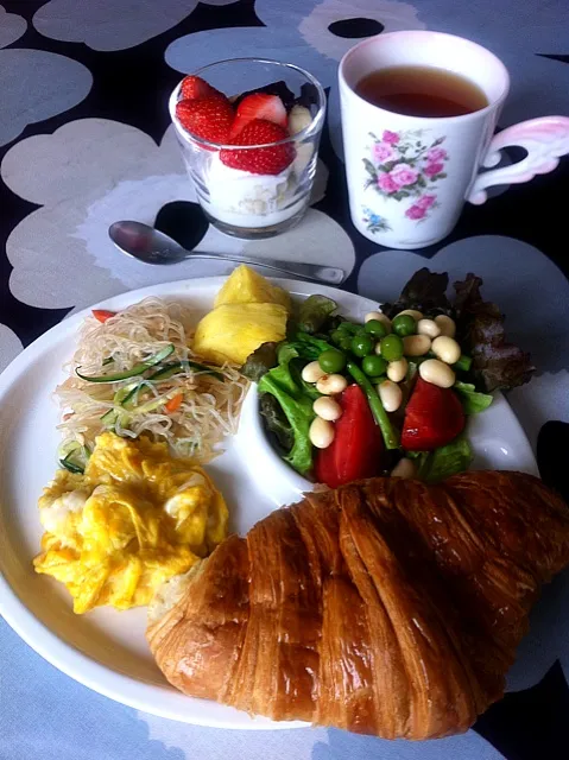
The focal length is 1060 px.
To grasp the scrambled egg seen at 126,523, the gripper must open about 7.8 cm.
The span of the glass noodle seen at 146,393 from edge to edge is 7.6 cm.
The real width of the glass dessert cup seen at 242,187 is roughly 6.8 cm.
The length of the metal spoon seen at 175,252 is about 12.1 cm.
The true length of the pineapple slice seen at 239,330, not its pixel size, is 4.4 cm.
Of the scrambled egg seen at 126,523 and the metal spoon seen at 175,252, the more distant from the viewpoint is the metal spoon.
